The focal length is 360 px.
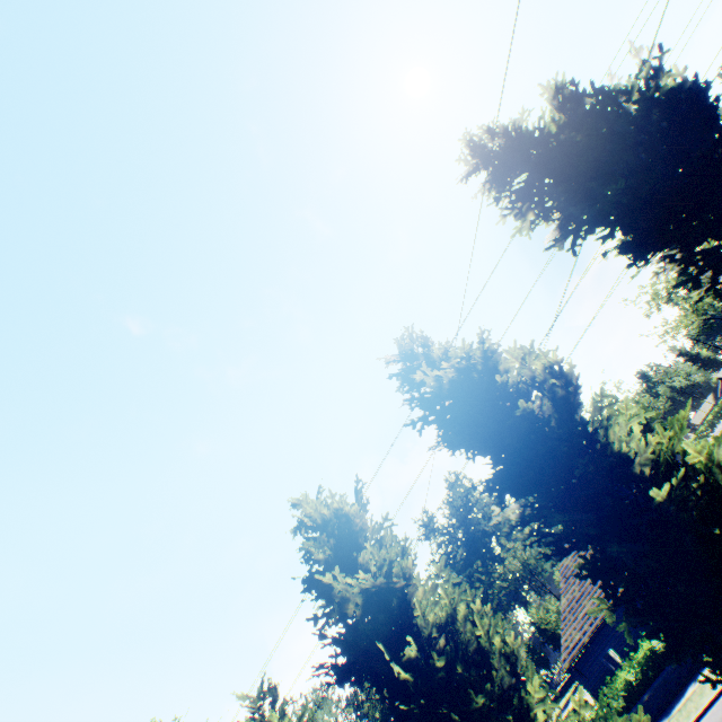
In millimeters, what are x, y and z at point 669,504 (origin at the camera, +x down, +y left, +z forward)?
(2005, -4300, 5031)

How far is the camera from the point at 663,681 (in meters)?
17.5

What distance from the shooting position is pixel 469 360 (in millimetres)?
8117

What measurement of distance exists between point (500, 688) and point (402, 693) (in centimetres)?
208

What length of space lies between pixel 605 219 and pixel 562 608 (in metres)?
27.5

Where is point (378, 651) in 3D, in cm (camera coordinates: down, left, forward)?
(582, -35, 723)

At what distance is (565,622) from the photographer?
23719 millimetres

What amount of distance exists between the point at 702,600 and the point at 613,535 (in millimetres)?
1239

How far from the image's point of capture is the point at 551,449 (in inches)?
239

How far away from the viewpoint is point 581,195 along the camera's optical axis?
25.7ft

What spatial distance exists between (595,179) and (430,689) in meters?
10.5

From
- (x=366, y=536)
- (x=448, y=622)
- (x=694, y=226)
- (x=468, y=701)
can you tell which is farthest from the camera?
(x=366, y=536)

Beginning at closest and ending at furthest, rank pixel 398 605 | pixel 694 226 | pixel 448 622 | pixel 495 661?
pixel 694 226
pixel 495 661
pixel 448 622
pixel 398 605

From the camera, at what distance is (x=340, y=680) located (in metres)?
7.89

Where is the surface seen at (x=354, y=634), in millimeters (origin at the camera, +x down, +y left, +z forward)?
(6370, 144, 8406)

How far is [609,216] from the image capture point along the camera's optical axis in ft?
23.8

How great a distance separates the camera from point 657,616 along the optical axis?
5.56 metres

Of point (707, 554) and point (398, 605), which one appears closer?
point (707, 554)

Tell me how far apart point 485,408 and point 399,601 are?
16.6 ft

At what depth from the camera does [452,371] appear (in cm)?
768

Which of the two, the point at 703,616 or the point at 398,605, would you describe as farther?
the point at 398,605

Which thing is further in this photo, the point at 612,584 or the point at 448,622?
the point at 448,622

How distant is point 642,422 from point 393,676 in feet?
24.6
